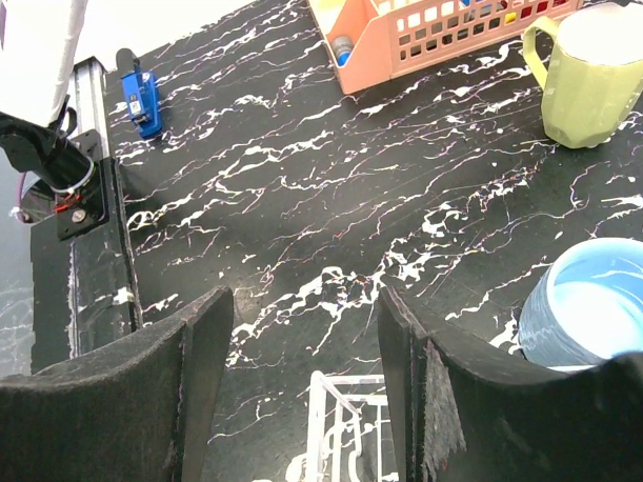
Operator: What's the range from the camera to the point at column 247, row 322 in centimeters? Return JSON.
Robot: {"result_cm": 41.2}
Operator: At what distance from the camera does the point at column 468, row 29 appear in centimeters? Return JSON.
Robot: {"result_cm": 51.3}
Operator: Find the distance between the point at column 240, row 259 and the camera. [centimeters] Return JSON.
Robot: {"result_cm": 45.4}
Operator: Find the depth of the point at column 533, row 238. [centimeters] Return JSON.
Robot: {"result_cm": 38.4}
Operator: What depth does the camera see the point at column 205, row 205 at in centimeters? Return JSON.
Robot: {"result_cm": 50.9}
Operator: What's the z-distance of the point at column 153, row 212 from the camera in centimeters? Return JSON.
Robot: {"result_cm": 52.5}
Operator: The point at column 264, row 401: less than 56 centimetres from camera? Return JSON.
Robot: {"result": true}
